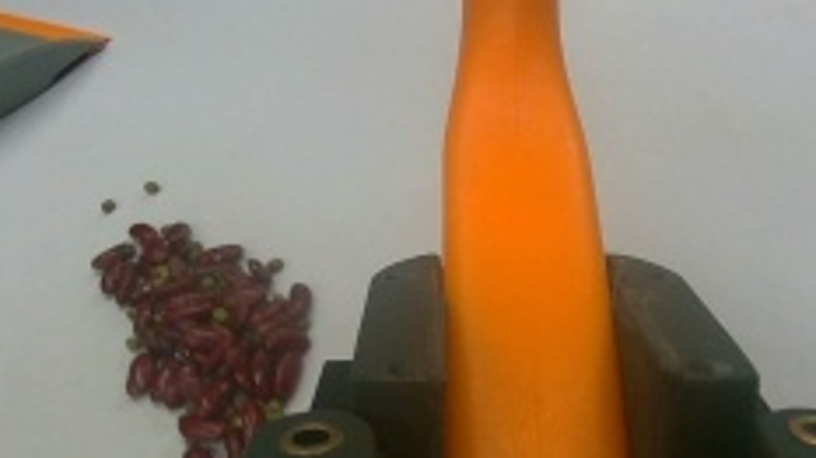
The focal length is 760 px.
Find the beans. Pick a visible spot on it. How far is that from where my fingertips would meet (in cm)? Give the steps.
Where the fingertips would meet: pixel (524, 386), depth ~ 11.2 cm
Beans: pixel (204, 337), depth ~ 24.4 cm
Forward = object depth - fingertip depth = 24.4 - 11.2 = 13.2 cm
Right of the fingertips ~ -9.2 cm
Down from the fingertips ~ -0.6 cm
Total distance = sqrt(forward**2 + right**2 + down**2) = sqrt(13.2**2 + (-9.2)**2 + (-0.6)**2) = 16.1 cm
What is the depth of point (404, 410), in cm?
7.7
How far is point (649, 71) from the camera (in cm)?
30.2
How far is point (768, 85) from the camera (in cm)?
28.8
